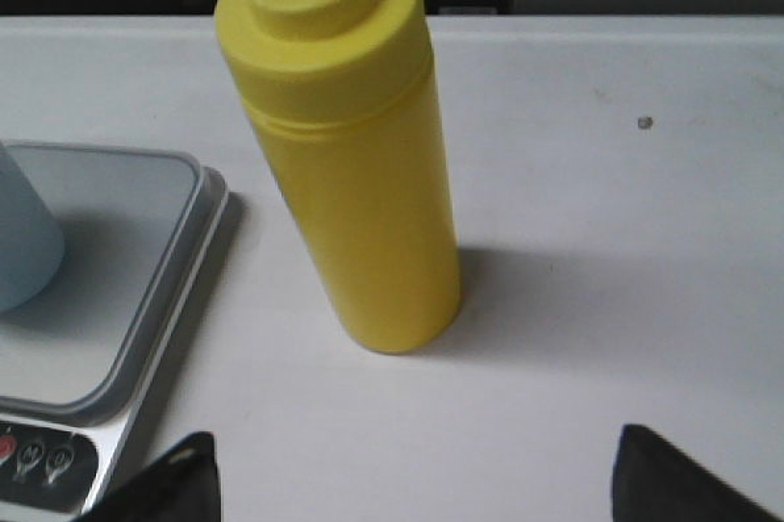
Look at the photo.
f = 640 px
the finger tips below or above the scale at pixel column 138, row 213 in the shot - Below
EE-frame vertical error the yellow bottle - 6.7 cm up
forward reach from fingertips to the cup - 18.7 cm
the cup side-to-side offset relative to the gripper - 17.5 cm to the left
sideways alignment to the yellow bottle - 2.4 cm to the left
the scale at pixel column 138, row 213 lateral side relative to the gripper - Left
